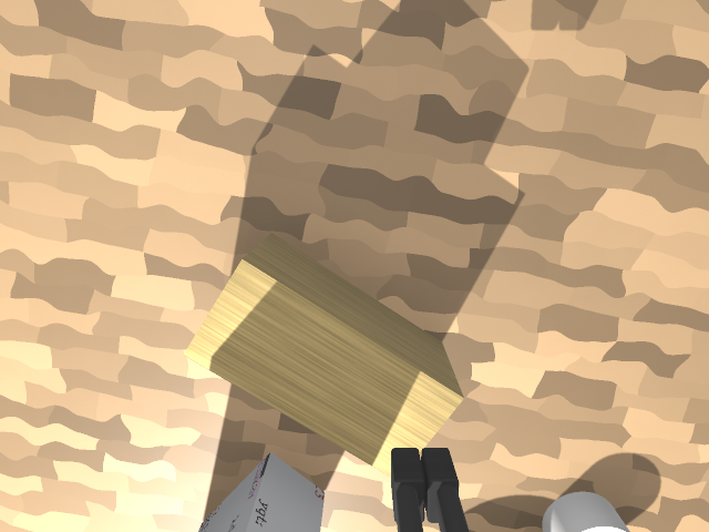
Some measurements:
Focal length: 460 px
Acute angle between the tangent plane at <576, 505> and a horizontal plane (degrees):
90°
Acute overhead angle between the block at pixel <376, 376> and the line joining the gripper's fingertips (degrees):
34°
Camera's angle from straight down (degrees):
14°
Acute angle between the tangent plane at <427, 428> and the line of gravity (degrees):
90°
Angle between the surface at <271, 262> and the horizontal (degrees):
90°
